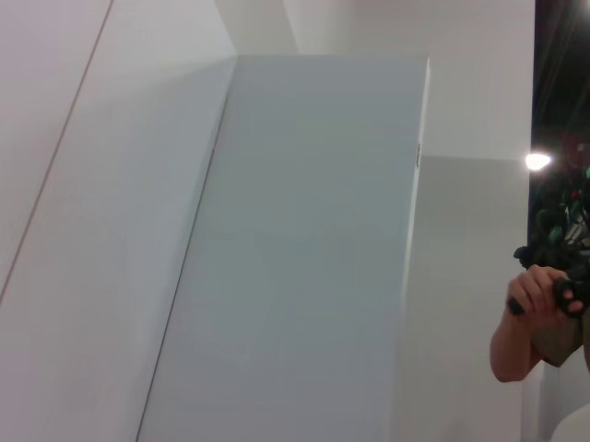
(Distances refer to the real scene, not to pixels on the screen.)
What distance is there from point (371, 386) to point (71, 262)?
454 mm

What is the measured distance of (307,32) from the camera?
1.735 meters

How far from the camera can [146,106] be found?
2.699 feet

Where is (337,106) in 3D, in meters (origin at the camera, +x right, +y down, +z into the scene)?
(0.090, -0.217, 1.036)

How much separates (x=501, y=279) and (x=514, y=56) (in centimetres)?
89.0

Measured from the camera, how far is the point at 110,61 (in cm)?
73.3

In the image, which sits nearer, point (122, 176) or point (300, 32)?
point (122, 176)

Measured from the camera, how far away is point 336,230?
3.063ft

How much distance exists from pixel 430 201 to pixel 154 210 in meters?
1.340

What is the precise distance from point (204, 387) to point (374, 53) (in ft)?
5.820

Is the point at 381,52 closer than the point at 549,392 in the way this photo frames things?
Yes

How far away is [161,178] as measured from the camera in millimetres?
877

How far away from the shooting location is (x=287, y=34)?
154.2 centimetres

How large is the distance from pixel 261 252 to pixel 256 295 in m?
0.074

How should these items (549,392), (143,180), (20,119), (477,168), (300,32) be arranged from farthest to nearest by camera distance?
(549,392), (477,168), (300,32), (143,180), (20,119)

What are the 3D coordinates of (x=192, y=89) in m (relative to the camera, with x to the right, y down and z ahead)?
(-0.164, -0.228, 0.958)

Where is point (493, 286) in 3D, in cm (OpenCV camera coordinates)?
(66.4, 20.6, 183.4)

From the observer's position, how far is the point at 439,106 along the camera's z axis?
213.8 cm

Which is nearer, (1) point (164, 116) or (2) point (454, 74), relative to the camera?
(1) point (164, 116)

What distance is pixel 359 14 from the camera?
2393mm

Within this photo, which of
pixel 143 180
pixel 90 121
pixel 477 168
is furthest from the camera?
pixel 477 168

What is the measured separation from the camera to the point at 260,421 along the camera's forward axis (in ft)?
2.758

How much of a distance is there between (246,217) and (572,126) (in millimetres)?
4080
